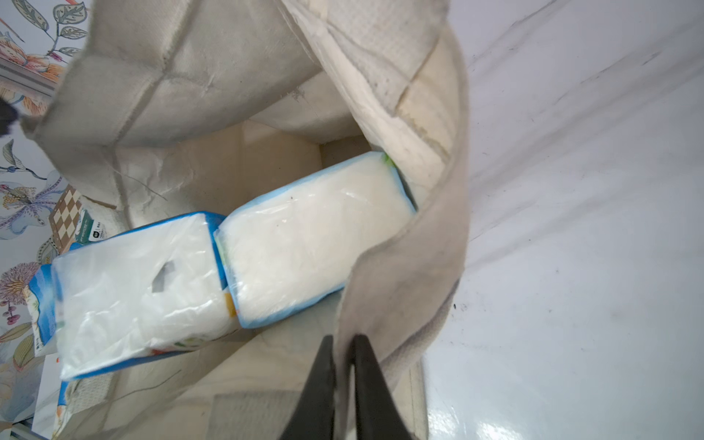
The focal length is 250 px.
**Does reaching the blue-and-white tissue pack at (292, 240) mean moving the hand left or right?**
Left

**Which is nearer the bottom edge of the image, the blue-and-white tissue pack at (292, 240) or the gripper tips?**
The gripper tips

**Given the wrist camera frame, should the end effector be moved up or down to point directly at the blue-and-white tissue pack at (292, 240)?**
Up

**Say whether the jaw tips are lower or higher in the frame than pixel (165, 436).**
Higher

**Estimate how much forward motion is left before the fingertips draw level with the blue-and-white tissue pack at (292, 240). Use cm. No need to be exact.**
Around 4 centimeters

